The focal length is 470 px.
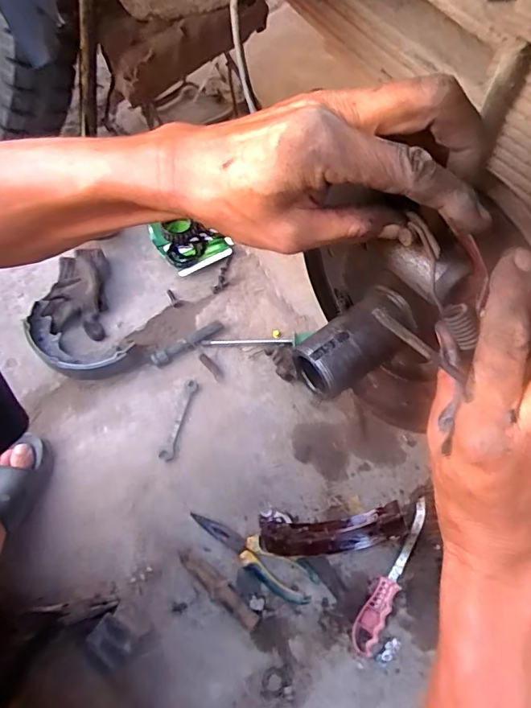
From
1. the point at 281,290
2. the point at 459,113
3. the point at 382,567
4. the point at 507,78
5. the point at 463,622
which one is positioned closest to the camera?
the point at 459,113

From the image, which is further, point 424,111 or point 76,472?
point 76,472

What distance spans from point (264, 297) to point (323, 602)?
0.486m

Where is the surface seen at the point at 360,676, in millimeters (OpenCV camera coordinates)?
(119, 407, 598)

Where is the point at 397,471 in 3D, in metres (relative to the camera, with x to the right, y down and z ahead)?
(0.195, 0.174, 0.704)

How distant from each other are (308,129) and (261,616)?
61.9cm

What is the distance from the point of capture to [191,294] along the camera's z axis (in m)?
0.850

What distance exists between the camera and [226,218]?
10.11 inches

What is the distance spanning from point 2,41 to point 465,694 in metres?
0.879

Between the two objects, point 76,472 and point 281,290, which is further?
point 281,290

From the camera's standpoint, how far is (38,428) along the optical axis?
0.757 meters

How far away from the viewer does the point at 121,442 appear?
0.742m

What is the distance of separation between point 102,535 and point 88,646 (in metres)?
0.137

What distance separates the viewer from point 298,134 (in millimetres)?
214

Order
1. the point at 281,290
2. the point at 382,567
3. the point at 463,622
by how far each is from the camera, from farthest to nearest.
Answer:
the point at 281,290 > the point at 382,567 > the point at 463,622

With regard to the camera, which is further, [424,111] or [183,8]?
[183,8]

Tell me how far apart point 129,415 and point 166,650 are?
1.091ft

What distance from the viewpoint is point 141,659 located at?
24.24 inches

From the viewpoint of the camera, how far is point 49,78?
29.77 inches

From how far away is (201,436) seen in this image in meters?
0.742

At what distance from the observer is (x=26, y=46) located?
1.003 feet

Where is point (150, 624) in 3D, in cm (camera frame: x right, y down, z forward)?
(-15.2, 36.0, 63.0)

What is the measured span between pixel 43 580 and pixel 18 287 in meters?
0.505
